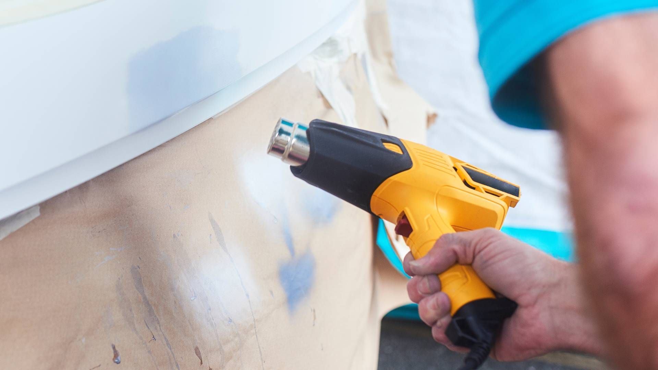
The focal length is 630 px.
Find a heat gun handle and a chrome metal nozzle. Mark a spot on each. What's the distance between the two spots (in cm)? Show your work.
Heat gun handle: pixel (458, 282), depth ≈ 56.5 cm
Chrome metal nozzle: pixel (289, 143), depth ≈ 56.3 cm
Offset in the image plane ≈ 19.7 cm
Depth offset = 56.5 − 56.3 = 0.2 cm
Total distance = √(offset in the image plane² + depth offset²) = √(19.7² + 0.2²) = 19.7 cm
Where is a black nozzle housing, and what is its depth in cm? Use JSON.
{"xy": [349, 161], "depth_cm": 58.5}
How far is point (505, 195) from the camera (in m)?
0.64
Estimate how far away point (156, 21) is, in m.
0.52
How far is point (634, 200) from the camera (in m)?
0.33
